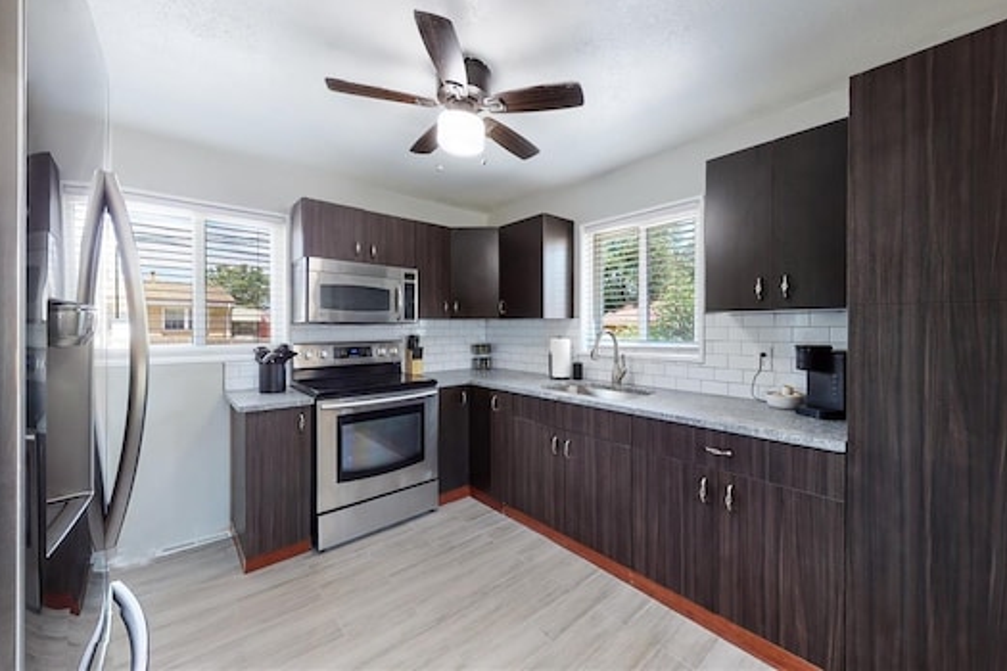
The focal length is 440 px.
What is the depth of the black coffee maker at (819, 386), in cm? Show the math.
Edge pixels: (820, 344), (820, 418)
Actual size ≈ 31.9 cm
Size in the image = 418 - 344 = 74 px
Distance = focal length * actual size / size in the image = 440 * 31.9 / 74 = 189.7 cm
